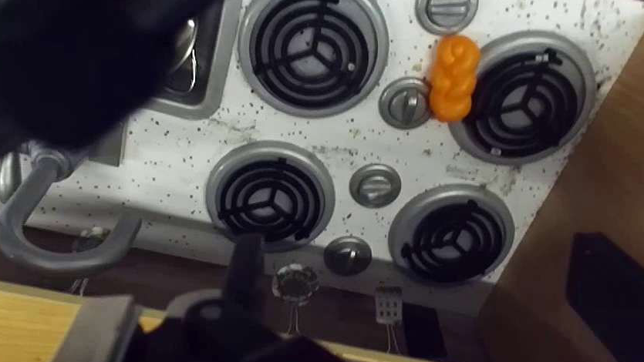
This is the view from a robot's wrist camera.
sensor-to-point at (371, 162) distance = 569 millimetres
excess range of the point at (343, 223) relative to the point at (574, 339) = 102 millimetres
the point at (217, 148) observed depth = 564 millimetres
camera range to the point at (529, 65) = 497 millimetres
depth of the point at (278, 236) = 601 millimetres
distance from camera to the point at (120, 144) = 559 millimetres
